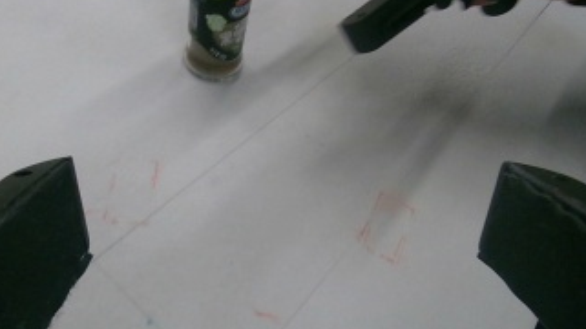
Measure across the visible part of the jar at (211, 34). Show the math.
Real size ~ 3.3 cm
Endpoints: (190, 33), (243, 37)
Apparent size = sqrt((243 - 190)**2 + (37 - 33)**2) = 53 px
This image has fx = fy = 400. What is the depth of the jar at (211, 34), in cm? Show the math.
Depth = focal length * real size / apparent size = 400 * 3.3 / 53 = 24.9 cm
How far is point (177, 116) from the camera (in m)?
0.252
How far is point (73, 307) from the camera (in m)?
0.183
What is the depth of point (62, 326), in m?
0.178
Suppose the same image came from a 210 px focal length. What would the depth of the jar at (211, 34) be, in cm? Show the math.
Depth = focal length * real size / apparent size = 210 * 3.3 / 53 = 13.1 cm
